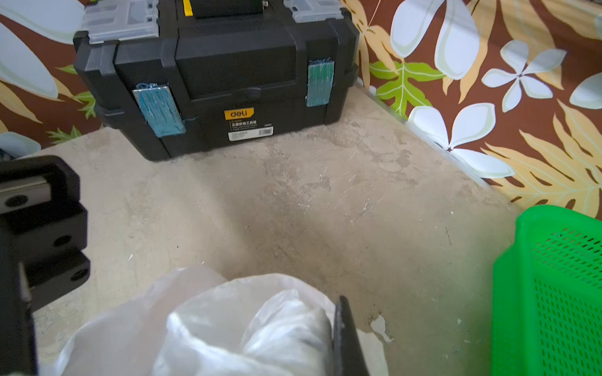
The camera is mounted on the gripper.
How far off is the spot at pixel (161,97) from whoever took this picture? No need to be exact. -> Approximately 32 cm.
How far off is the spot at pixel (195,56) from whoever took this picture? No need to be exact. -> Approximately 30 cm.
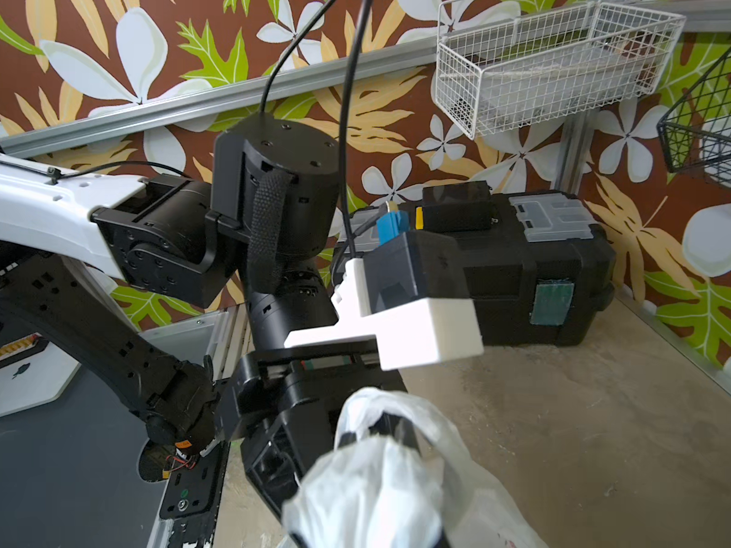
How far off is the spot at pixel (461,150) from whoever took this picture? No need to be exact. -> Approximately 62 cm.
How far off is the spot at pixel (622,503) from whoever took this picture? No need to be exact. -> Approximately 36 cm.
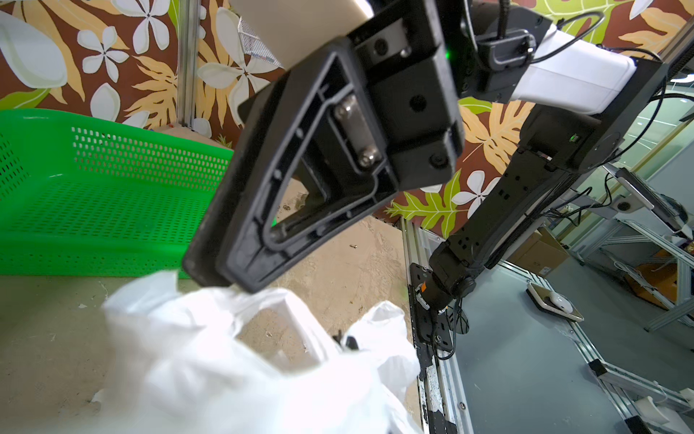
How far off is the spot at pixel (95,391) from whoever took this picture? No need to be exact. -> Approximately 25 cm.
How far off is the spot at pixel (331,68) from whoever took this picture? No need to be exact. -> Approximately 9 cm.
